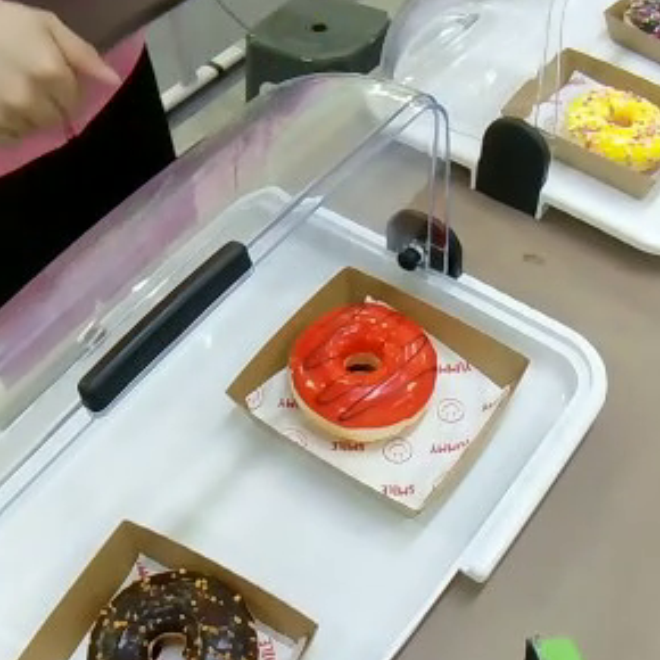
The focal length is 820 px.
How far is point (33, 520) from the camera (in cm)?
50.1
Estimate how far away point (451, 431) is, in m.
0.50
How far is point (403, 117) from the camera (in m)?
0.41
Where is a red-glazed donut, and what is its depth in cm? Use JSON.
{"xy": [360, 365], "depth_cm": 51.2}
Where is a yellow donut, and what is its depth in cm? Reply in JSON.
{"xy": [620, 126], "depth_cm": 61.2}
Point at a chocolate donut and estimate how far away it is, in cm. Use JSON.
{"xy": [183, 604], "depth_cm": 42.4}
